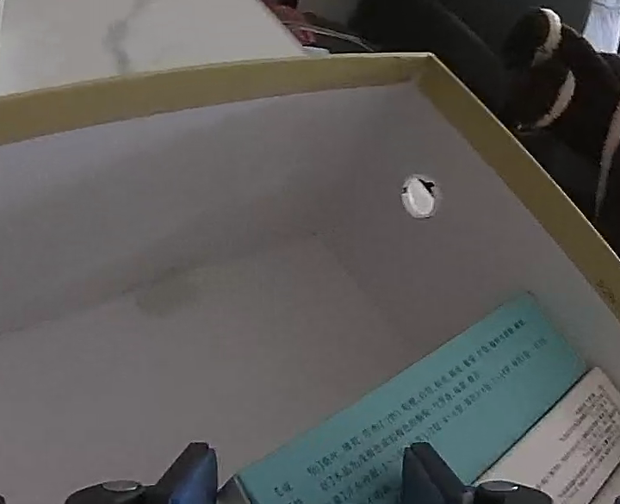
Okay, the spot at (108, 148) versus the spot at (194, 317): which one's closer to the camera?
The nearer one is the spot at (108, 148).
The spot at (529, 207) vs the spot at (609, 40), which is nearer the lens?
The spot at (529, 207), by the look of it.
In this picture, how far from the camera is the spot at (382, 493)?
The camera is 15.5 cm from the spot at (382, 493).
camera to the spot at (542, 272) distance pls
Depth: 22.6 cm.
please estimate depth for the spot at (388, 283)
Close to 29.0 cm.
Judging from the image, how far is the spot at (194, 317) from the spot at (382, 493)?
Somewhere around 12.9 cm.
